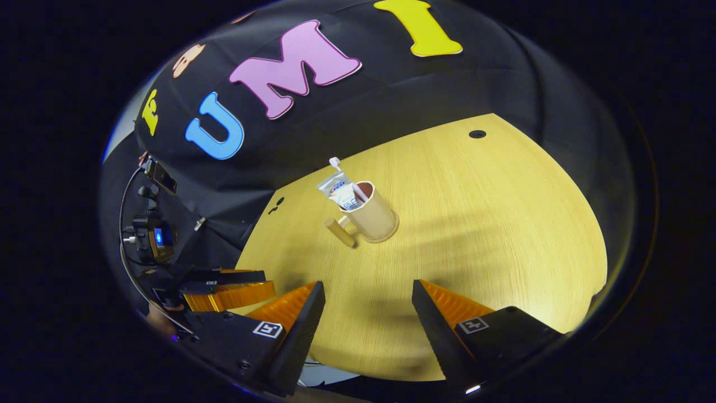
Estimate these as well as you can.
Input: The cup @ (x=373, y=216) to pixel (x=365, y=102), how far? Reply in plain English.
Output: About 41.8cm, straight-line.
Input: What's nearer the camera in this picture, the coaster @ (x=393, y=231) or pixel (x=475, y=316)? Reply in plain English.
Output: Closer: pixel (x=475, y=316)
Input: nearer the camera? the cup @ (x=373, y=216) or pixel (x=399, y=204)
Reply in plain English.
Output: Looks like the cup @ (x=373, y=216).
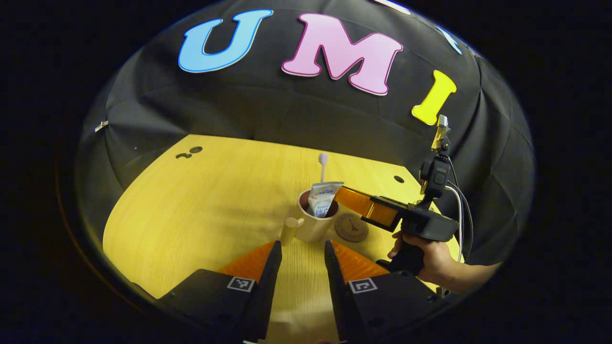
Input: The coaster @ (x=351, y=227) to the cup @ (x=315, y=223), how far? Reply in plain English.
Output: About 13.6cm, straight-line.
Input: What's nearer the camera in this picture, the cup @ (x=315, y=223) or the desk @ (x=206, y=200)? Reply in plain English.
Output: Closer: the cup
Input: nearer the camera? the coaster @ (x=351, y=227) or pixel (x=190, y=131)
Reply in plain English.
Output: Looks like the coaster @ (x=351, y=227).
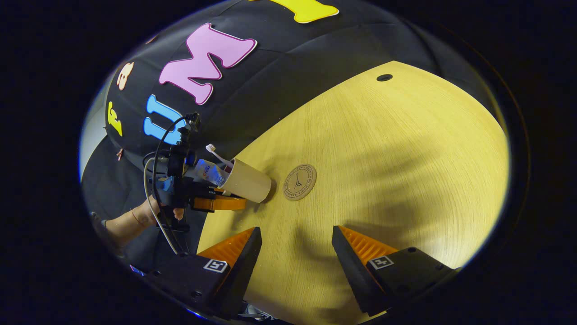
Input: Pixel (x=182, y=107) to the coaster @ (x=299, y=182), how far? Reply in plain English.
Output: About 59.6cm, straight-line.
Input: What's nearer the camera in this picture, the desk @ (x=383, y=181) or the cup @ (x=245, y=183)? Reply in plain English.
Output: Closer: the desk
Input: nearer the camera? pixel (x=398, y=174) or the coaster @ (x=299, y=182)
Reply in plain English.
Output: Looks like pixel (x=398, y=174).
